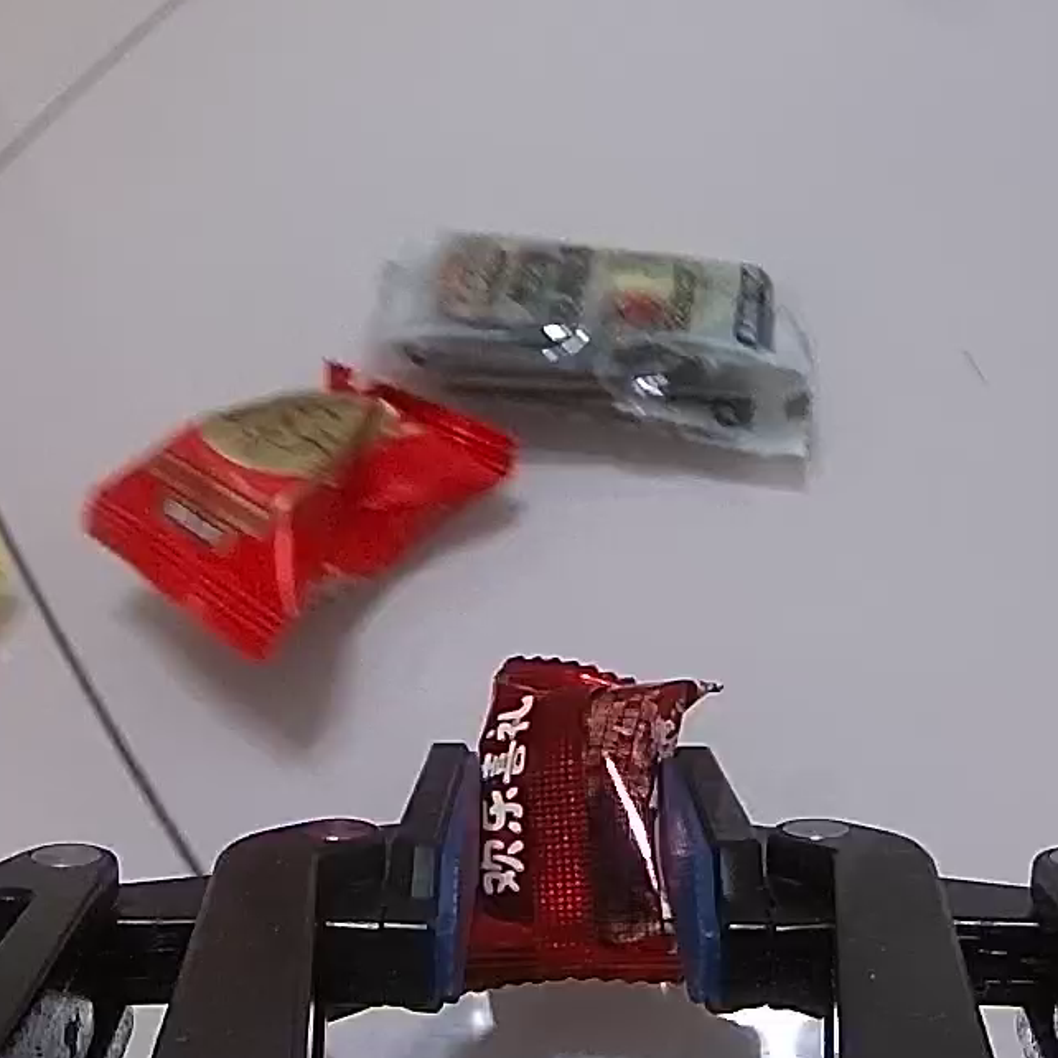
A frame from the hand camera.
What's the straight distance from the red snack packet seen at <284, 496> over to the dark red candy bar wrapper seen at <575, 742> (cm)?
8.1 cm
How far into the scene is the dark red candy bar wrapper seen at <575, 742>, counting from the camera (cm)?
That's 14.2 cm.
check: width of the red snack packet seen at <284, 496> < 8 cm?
Yes.
